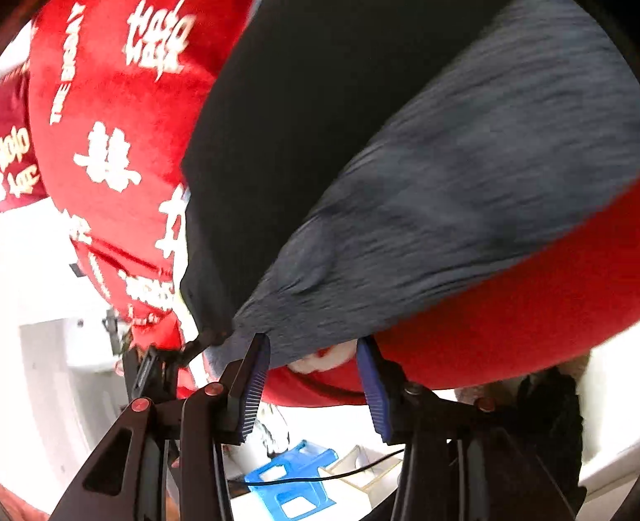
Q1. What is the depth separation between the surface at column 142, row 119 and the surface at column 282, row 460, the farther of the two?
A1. approximately 61.3 cm

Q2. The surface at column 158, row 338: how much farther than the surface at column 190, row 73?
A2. approximately 76.3 cm

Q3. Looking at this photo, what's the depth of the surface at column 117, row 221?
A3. approximately 60.8 cm

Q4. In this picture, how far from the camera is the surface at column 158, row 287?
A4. approximately 104.4 cm

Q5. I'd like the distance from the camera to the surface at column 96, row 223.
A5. approximately 59.4 cm

